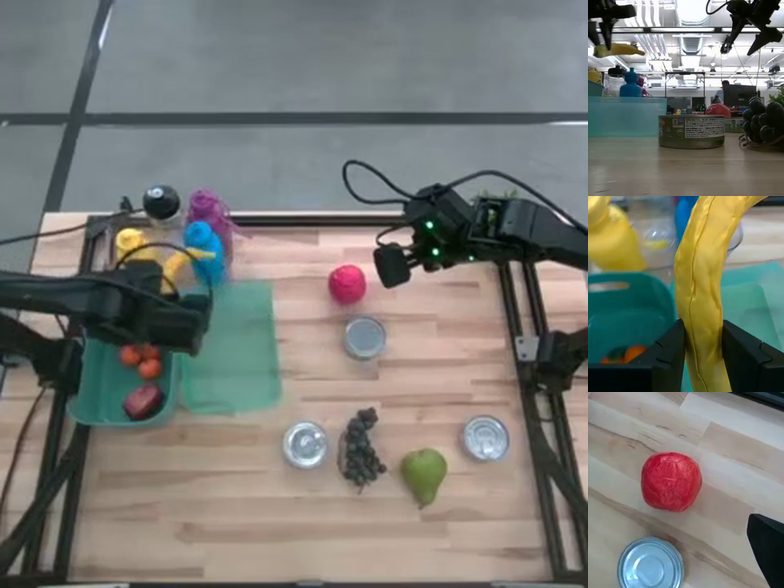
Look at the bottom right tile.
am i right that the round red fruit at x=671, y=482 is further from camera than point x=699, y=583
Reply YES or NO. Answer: NO
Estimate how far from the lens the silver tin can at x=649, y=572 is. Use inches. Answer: 12.1 in, roughly.
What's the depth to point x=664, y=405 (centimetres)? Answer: Depth: 38.8 cm.
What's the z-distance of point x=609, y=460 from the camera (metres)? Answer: Its depth is about 0.379 m.
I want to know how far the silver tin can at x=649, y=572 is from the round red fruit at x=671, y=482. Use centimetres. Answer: It's about 12.0 cm.
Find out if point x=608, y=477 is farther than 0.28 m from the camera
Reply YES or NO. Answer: YES
